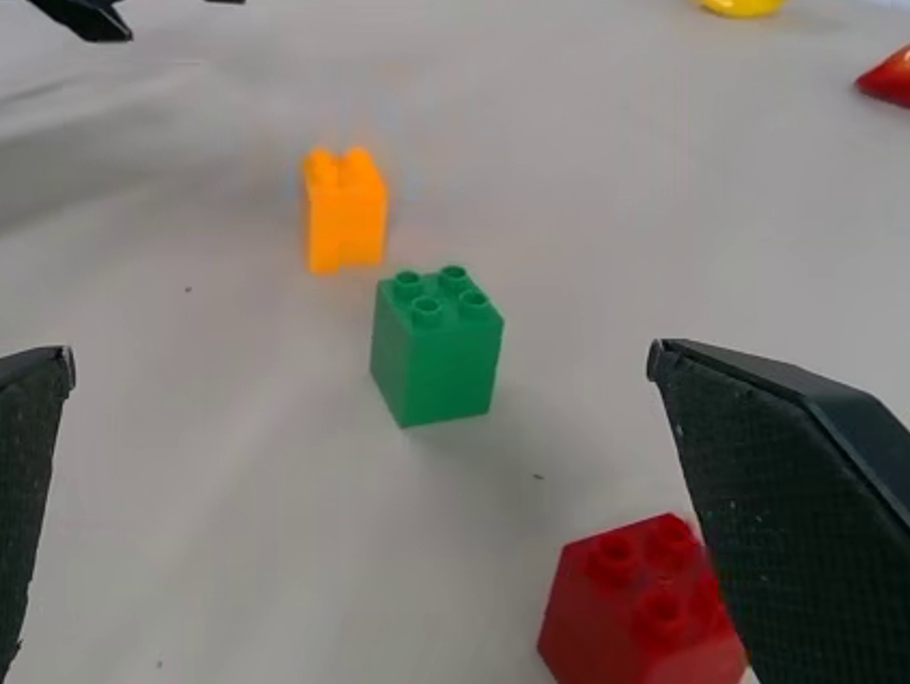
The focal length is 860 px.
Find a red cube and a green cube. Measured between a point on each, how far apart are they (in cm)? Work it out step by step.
Red cube: pixel (643, 650), depth ≈ 16.2 cm
Green cube: pixel (436, 326), depth ≈ 25.2 cm
Gap across the image ≈ 6.5 cm
Depth gap = 25.2 − 16.2 = 9.0 cm
Straight-line distance = √(gap across the image² + depth gap²) = √(6.5² + 9.0²) = 11.1 cm
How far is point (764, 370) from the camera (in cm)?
8.6
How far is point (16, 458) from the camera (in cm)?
8.4
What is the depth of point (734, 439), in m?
0.087
